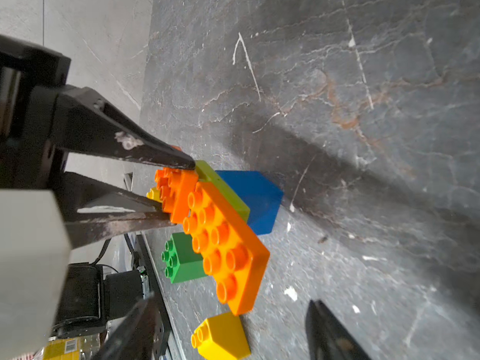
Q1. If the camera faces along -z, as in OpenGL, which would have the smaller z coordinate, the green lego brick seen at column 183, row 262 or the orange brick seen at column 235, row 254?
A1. the green lego brick

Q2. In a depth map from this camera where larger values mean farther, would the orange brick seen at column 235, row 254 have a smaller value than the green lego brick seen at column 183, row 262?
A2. yes

